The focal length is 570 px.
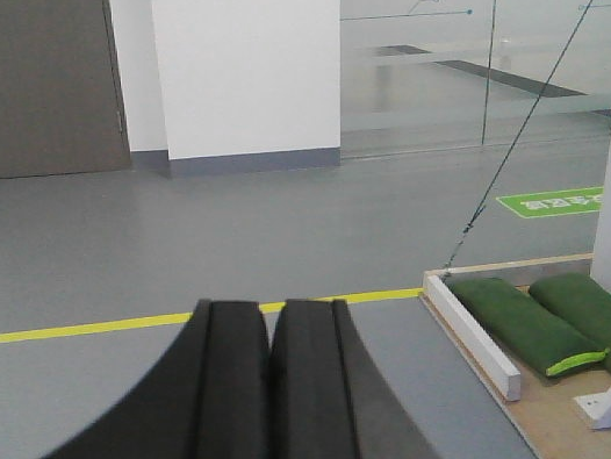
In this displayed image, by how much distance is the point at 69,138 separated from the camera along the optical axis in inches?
123.63

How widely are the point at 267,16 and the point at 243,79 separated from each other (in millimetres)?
338

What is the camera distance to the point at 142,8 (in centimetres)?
295.3

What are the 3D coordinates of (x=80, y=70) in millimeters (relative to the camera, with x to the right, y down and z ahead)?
(-1213, -859, 3009)

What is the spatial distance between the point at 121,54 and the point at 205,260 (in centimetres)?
149.2

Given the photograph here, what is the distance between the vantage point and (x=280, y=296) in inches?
75.19

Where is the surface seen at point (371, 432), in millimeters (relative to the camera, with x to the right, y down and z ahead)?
(10, 30, 88)

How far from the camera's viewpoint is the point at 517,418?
137.7 centimetres

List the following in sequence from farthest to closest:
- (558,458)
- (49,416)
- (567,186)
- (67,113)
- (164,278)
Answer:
(67,113)
(567,186)
(164,278)
(49,416)
(558,458)

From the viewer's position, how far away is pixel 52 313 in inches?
73.04

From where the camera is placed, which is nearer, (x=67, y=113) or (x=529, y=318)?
(x=529, y=318)

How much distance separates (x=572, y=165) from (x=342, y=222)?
1.415m

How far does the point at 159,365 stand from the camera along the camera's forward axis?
0.357 ft

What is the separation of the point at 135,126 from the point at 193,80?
50.1cm

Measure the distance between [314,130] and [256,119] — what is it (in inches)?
12.98

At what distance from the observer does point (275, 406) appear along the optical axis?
3.73 inches

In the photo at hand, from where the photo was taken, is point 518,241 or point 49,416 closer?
point 49,416

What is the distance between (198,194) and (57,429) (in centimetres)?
159.5

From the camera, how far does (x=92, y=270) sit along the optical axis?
2.123m

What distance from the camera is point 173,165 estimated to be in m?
3.062

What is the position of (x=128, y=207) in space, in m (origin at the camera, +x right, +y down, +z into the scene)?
(-0.847, -0.105, 2.709)

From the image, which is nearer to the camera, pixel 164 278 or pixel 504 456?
pixel 504 456

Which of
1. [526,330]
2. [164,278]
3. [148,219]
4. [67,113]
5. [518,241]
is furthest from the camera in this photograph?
[67,113]
